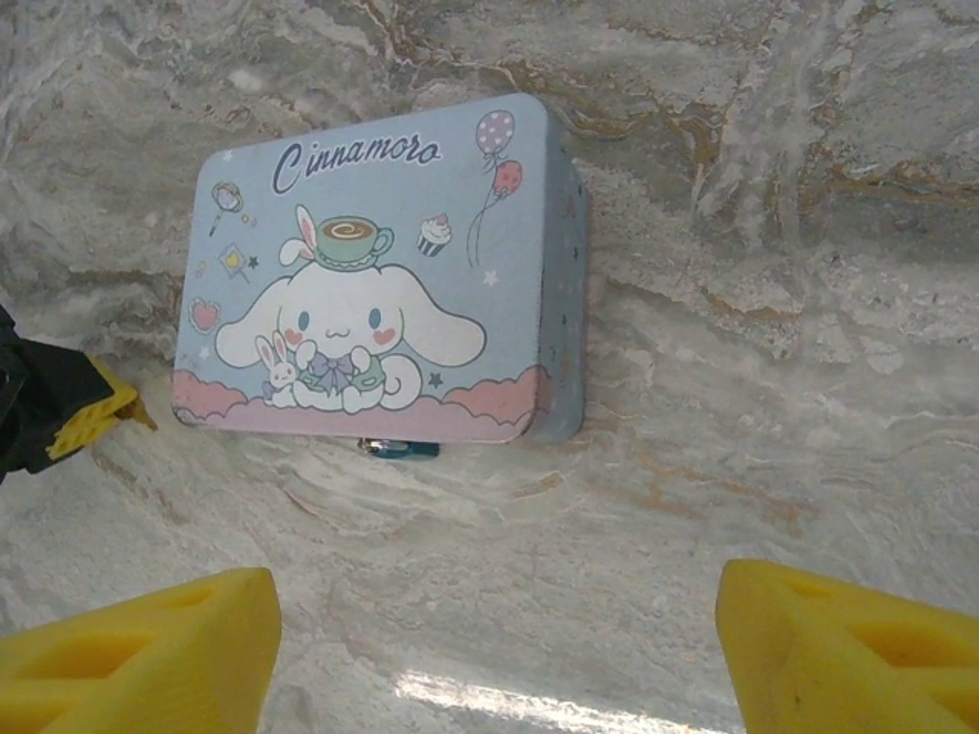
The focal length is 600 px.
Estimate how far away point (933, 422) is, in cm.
21.8
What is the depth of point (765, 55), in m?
0.259
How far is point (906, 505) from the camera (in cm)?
21.8
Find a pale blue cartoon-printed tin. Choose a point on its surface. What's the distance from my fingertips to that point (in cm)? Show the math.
Where the fingertips would meet: at (498, 593), depth ≈ 9.3 cm
Pale blue cartoon-printed tin: at (386, 283), depth ≈ 23.1 cm
Forward = object depth - fingertip depth = 23.1 - 9.3 = 13.8 cm
Right of the fingertips ≈ -4.2 cm
Down from the fingertips ≈ -6.8 cm
Total distance = √(forward² + right² + down²) = √(13.8² + (-4.2)² + (-6.8)²) = 15.9 cm
